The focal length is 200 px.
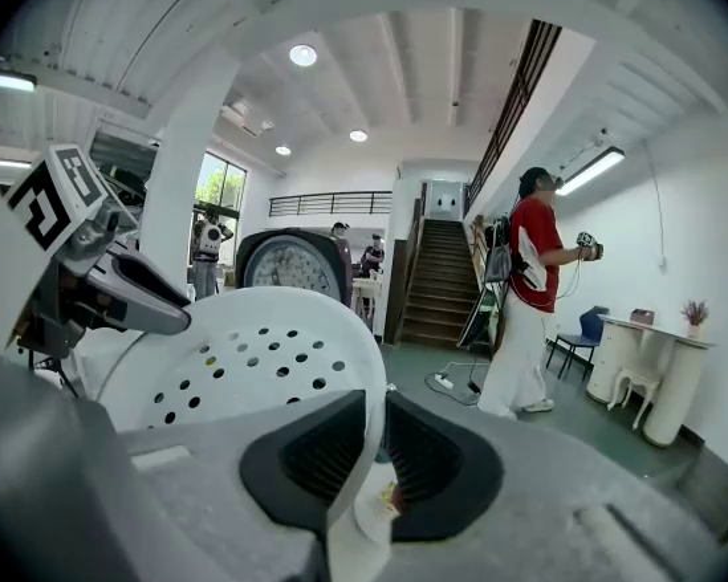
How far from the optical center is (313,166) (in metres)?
6.076

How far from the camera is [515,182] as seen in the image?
2107mm

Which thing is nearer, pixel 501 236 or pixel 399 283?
pixel 501 236

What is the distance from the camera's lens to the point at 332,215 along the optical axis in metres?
6.178

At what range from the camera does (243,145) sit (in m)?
4.832

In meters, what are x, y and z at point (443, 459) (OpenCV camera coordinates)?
(0.029, 0.063, 0.058)

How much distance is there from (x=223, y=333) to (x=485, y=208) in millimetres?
4160

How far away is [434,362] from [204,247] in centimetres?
344.2

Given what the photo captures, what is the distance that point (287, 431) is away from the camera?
6.3cm

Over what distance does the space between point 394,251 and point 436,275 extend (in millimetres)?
1480

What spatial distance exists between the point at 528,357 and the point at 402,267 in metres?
1.610

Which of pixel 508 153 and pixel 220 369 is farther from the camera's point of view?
pixel 508 153

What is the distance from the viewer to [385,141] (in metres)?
5.301

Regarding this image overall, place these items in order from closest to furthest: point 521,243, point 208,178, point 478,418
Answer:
point 478,418
point 521,243
point 208,178

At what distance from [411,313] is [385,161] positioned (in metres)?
5.044

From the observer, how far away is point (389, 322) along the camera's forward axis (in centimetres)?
240.1

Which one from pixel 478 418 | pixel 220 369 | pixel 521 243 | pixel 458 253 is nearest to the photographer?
pixel 478 418

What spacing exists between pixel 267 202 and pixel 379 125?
463.3 centimetres

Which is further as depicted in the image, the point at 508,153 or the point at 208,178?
the point at 208,178

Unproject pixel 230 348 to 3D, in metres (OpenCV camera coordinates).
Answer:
(-0.130, 0.055, 0.173)

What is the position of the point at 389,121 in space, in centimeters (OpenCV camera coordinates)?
(69.3, -517.3, 500.7)

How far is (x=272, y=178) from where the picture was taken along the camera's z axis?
21.438 feet

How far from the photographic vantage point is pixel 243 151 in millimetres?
4930
